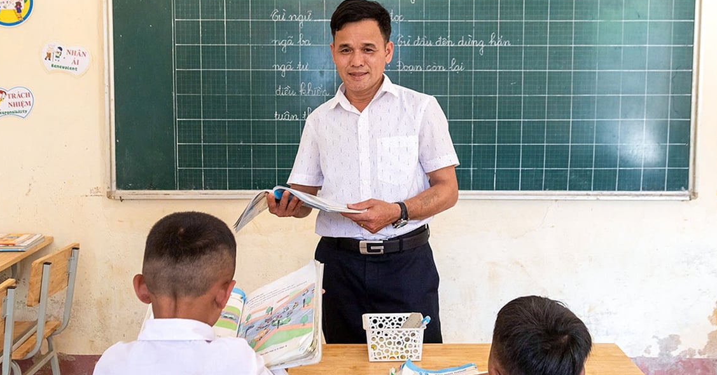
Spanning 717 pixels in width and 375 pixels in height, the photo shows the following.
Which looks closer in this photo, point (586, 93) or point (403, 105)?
point (403, 105)

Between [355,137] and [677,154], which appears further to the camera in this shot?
[677,154]

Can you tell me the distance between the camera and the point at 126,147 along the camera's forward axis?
2.99 meters

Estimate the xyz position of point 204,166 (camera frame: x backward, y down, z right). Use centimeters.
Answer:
(-300, -10, -74)

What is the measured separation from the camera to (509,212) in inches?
119

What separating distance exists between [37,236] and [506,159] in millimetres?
2262

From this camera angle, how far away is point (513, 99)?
295 centimetres

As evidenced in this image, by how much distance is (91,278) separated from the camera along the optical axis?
310cm

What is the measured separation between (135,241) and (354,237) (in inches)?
58.1

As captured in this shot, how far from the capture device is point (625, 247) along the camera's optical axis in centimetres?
303

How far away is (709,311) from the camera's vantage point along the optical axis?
305 centimetres

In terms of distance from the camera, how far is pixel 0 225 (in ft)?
10.0

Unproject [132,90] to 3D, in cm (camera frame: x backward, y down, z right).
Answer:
(-296, -46, -108)

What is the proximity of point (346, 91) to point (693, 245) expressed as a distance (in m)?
1.98

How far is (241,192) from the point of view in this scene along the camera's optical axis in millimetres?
3002

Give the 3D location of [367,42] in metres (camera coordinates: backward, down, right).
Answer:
(-2.00, -0.47, 0.03)

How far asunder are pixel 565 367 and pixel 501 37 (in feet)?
7.10

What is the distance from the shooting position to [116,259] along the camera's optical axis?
3.08 m

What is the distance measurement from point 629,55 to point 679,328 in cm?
137

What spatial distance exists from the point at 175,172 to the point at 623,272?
2238 mm

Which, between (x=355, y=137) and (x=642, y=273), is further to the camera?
(x=642, y=273)
